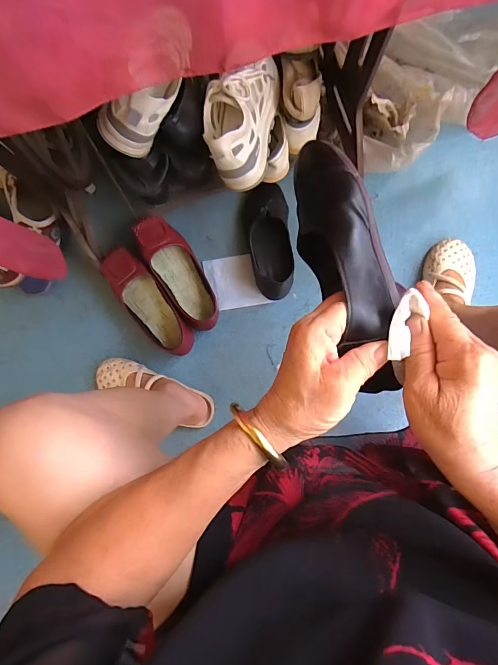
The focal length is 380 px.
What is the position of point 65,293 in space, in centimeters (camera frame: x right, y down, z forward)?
(-37.8, -8.0, 78.9)

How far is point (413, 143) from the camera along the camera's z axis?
72.4 centimetres

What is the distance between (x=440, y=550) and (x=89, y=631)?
278mm

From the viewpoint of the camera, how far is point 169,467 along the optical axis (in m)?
0.29

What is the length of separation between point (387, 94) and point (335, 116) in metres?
0.12

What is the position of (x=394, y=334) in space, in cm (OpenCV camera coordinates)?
(10.2, 0.2, 27.0)

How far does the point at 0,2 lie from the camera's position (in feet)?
0.73

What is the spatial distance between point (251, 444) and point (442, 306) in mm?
169

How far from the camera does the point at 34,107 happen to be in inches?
11.93

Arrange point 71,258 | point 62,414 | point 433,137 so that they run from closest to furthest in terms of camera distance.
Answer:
point 62,414 < point 433,137 < point 71,258

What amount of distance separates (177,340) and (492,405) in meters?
0.55

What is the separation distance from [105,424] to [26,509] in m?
0.09

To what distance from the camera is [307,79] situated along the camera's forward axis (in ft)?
2.21

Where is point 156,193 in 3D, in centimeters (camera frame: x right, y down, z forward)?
(-16.8, -25.3, 69.9)

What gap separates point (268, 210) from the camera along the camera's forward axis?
0.71 meters

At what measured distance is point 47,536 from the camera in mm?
307

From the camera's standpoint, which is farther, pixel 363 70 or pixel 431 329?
pixel 363 70

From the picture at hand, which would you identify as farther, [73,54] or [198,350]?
[198,350]

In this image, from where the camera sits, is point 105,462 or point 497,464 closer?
point 497,464

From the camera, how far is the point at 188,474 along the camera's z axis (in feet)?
0.89

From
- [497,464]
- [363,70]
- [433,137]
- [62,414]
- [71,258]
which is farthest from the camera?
[71,258]

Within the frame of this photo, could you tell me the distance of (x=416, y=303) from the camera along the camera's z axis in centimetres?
27.0

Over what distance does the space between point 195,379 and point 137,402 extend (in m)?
0.34
